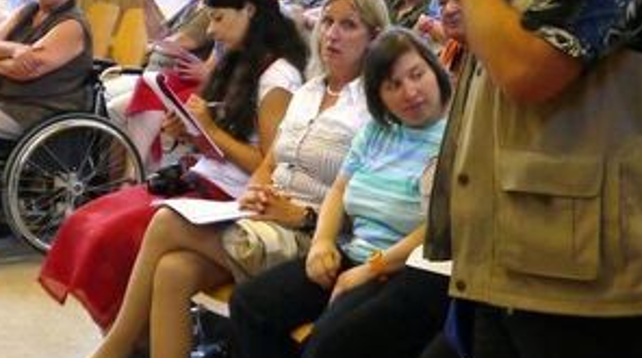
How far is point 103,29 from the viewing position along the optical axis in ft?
27.3

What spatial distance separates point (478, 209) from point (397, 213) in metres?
1.48

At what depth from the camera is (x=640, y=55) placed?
6.28ft

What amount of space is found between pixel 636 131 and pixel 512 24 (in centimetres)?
21

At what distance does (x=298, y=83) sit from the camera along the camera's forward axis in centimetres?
446

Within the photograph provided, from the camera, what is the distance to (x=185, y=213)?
3816mm

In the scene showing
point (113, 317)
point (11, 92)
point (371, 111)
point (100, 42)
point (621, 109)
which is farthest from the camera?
point (100, 42)

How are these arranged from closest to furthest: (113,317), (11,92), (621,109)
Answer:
(621,109) < (113,317) < (11,92)

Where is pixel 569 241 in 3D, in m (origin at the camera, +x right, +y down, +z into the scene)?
(0.29, 0.07, 1.92)

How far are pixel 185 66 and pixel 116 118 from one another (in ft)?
2.17

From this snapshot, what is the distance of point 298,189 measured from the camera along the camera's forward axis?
3.98m

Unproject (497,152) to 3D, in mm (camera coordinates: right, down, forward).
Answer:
(215, -32, 1987)

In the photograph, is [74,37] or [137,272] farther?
[74,37]

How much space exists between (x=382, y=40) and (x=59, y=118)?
256cm

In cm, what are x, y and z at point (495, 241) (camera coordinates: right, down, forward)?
(21, 8, 199)

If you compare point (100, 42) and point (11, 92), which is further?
point (100, 42)

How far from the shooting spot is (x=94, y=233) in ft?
14.0

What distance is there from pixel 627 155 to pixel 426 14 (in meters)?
4.15

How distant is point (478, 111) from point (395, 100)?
4.80ft

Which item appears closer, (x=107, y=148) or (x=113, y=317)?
(x=113, y=317)

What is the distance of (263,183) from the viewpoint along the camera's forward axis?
411 cm

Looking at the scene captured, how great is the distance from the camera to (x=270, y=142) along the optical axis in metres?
4.35

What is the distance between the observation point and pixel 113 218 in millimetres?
4277
